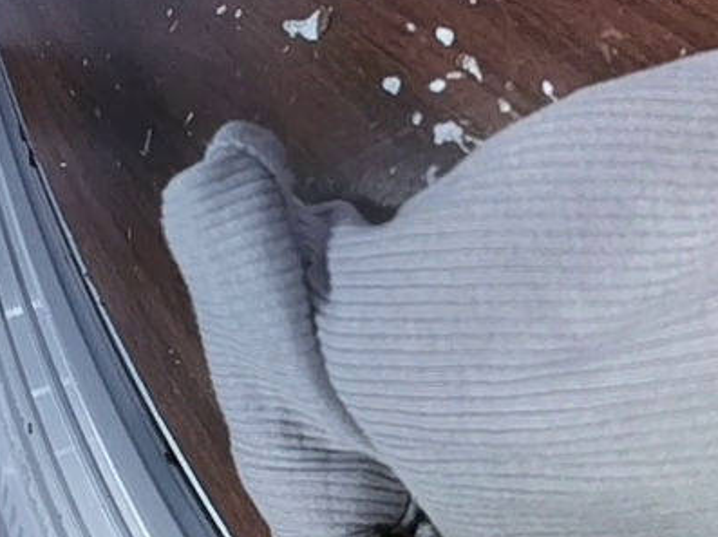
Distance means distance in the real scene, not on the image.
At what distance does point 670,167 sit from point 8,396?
0.874 ft

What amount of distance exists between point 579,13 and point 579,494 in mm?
67

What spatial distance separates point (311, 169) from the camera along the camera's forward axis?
4.68 inches

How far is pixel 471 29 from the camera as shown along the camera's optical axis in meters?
0.10

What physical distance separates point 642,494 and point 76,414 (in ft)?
0.59

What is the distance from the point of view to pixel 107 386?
7.79 inches

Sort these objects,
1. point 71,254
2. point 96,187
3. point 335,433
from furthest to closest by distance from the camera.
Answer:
point 71,254 → point 96,187 → point 335,433

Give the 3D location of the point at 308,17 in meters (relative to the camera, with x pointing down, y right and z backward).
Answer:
(-0.053, -0.011, -0.121)

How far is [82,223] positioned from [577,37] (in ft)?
0.55

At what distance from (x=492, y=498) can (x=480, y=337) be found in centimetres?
2.1

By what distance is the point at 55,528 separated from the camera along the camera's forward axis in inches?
7.89

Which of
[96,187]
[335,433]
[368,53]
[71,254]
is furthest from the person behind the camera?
[71,254]

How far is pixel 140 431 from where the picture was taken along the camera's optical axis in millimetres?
189

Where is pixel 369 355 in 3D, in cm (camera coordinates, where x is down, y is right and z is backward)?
(1.2, 0.1, -8.2)

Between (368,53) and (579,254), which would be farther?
(368,53)

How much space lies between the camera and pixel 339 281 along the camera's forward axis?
8.7 cm

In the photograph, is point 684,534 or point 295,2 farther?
point 295,2

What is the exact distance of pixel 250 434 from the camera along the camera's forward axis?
0.315 feet

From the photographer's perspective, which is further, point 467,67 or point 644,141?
point 467,67

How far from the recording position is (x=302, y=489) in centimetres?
8.7

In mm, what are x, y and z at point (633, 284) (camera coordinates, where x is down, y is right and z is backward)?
(2, 32, -68)

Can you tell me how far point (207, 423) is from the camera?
5.50 inches

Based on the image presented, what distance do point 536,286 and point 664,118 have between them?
0.03 m
